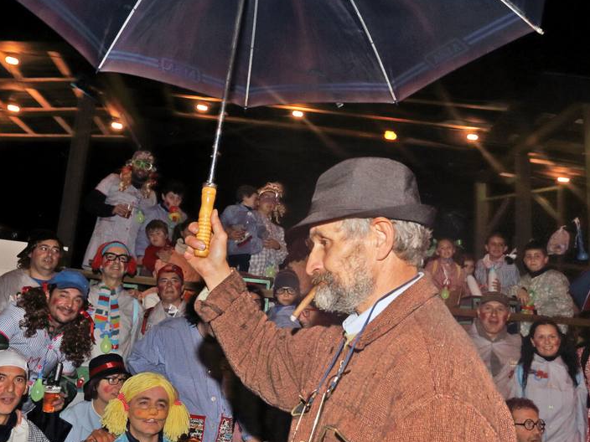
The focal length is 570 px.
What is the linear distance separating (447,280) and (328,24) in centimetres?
549

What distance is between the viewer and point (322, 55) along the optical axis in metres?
2.62

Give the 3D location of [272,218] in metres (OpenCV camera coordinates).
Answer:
(-0.34, -0.02, 8.32)

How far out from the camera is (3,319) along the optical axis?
14.5 ft

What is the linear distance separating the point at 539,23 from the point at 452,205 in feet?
33.4

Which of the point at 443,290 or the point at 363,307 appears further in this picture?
the point at 443,290

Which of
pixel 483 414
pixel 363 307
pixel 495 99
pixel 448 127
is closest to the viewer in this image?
pixel 483 414

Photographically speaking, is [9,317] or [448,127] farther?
[448,127]

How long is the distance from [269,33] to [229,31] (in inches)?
7.3

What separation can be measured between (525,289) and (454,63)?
5.73 m

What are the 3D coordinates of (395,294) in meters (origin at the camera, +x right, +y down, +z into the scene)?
(0.30, 0.22, 1.72)

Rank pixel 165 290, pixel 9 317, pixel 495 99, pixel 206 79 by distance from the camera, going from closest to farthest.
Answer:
pixel 206 79 → pixel 9 317 → pixel 165 290 → pixel 495 99

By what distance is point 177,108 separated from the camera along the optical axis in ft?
36.5

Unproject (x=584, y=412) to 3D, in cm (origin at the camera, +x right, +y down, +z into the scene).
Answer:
(263, 175, 522)

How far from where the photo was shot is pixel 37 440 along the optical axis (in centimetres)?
371

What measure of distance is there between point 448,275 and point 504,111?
137 inches

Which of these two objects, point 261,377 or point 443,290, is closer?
point 261,377

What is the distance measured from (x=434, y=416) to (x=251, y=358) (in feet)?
2.85

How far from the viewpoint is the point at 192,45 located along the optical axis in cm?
261

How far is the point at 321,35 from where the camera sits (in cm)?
262

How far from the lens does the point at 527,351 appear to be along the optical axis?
18.0 feet

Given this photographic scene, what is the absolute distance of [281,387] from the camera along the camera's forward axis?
192 centimetres

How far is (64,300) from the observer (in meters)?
4.62
